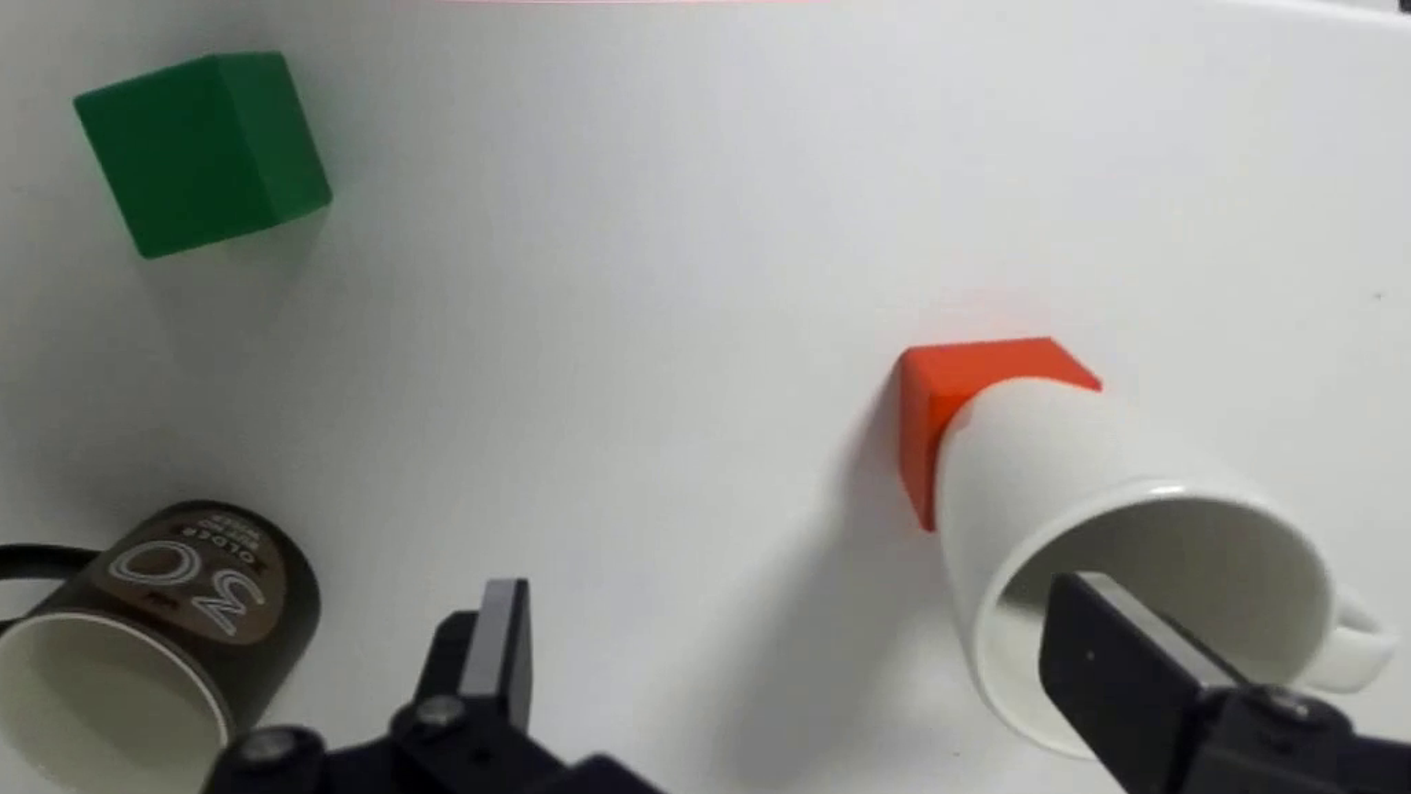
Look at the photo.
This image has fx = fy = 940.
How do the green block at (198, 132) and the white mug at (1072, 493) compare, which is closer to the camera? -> The white mug is closest.
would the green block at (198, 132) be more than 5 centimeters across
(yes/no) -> Yes.
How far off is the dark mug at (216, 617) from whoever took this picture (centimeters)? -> About 34.1 centimeters from the camera.
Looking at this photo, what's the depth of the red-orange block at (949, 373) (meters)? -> It's roughly 0.303 meters from the lens.
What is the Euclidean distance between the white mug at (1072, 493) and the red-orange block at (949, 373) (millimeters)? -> That's roughly 114 millimeters.
